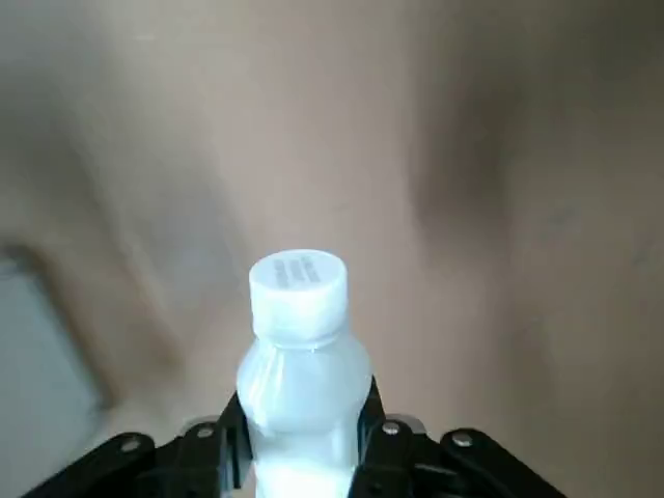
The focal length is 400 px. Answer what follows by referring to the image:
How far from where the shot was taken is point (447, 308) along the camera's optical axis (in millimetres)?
255

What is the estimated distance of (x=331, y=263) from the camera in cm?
12.2

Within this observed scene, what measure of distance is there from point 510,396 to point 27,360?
328 millimetres

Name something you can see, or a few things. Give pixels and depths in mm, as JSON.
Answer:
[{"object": "bottle", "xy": [302, 312], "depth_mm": 109}]

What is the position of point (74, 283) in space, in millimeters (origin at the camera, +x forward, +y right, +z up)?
(278, -181, -23)

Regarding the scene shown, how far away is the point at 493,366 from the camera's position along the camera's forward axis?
26.6 centimetres

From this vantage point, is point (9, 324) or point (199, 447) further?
point (9, 324)

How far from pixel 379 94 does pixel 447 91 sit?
36mm

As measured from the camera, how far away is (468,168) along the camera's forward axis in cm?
22.3

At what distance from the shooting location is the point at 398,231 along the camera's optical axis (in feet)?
0.788

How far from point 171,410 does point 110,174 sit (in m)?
0.183

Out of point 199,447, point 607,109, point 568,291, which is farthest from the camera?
point 568,291

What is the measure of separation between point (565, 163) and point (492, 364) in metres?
0.134

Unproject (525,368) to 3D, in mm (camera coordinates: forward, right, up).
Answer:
(264, 127, -78)

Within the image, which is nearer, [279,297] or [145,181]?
[279,297]

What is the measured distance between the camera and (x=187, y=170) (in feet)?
0.788

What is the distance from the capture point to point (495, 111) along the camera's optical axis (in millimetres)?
211

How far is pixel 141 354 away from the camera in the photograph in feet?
0.963
